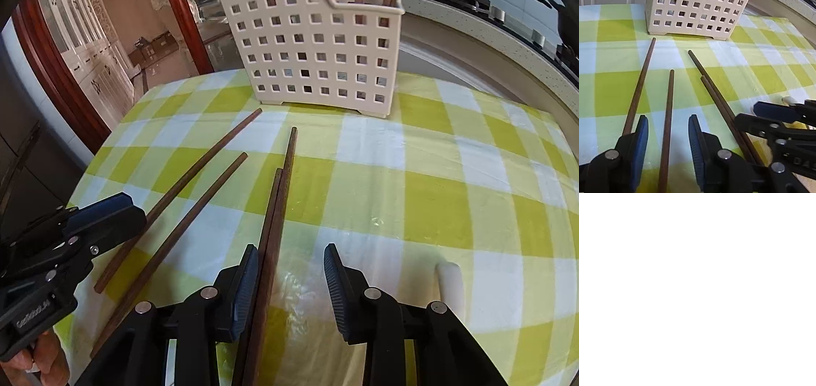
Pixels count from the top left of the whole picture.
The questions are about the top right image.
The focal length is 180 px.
[request] Can you tell me whether the spot at pixel (x=637, y=98) or the spot at pixel (x=761, y=37) is closer to the camera?
[reply] the spot at pixel (x=637, y=98)
[request] How far is the spot at pixel (x=798, y=116) from where the picture was taken? Give it in m. No need to be exact.
[reply] 0.18 m
[request] From where the camera sits, does the spot at pixel (x=691, y=26) lie nearer than the spot at pixel (x=706, y=149)? Reply YES or NO.
[reply] NO
